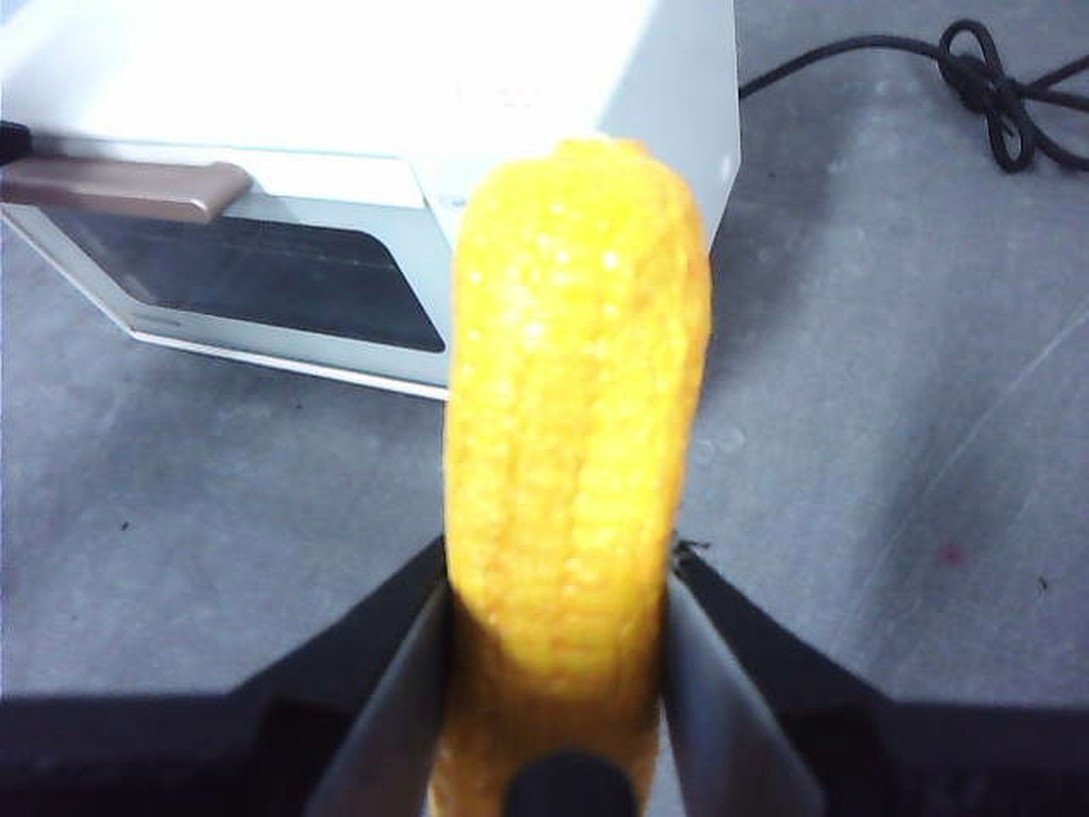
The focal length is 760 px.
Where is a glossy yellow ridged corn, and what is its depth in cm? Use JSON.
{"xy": [581, 259], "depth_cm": 9.1}
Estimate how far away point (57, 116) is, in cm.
33.5
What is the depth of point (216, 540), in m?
0.446
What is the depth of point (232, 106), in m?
0.304
